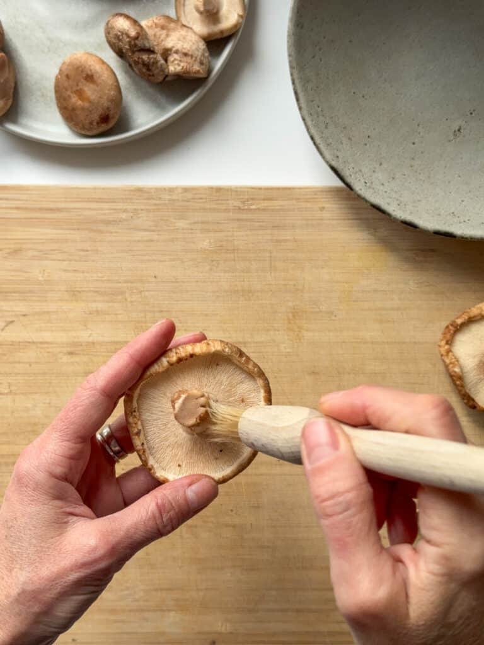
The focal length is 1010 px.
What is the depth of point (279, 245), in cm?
51.7
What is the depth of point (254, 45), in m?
0.537
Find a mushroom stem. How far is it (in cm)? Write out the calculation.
Position in the image: (190, 409)
Edge pixels: (184, 390), (198, 433)
Size in the image = √((198 − 184)² + (433 − 390)²) = 45 px
Real size ≈ 1.9 cm
Distance from the camera = focal length × real size ÷ size in the image = 1010 × 1.9 ÷ 45 = 42.6 cm
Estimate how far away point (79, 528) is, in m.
0.416
